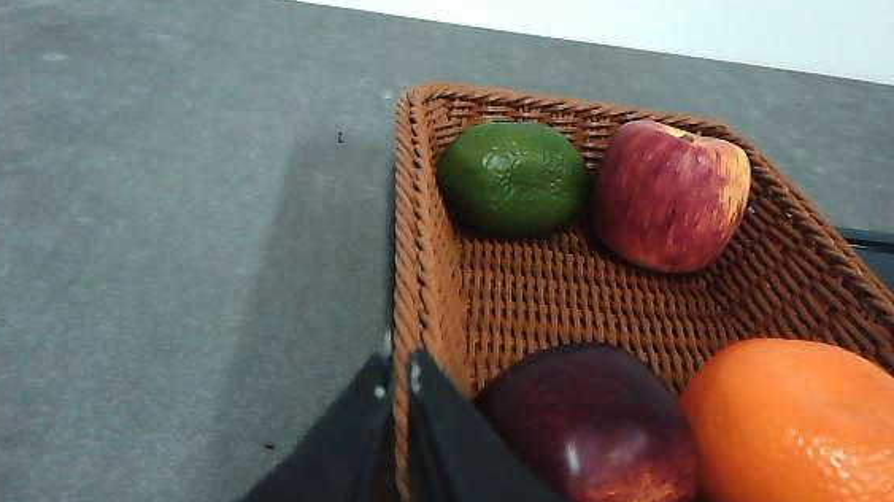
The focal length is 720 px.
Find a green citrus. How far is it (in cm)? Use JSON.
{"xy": [513, 178], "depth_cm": 35.0}
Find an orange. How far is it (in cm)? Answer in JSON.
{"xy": [801, 455], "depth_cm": 20.4}
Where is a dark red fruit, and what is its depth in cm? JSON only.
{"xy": [591, 437], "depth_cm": 19.6}
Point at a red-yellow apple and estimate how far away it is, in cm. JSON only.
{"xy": [669, 191], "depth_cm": 33.2}
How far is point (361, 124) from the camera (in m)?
0.49
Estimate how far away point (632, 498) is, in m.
0.19
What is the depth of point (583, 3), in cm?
72.3
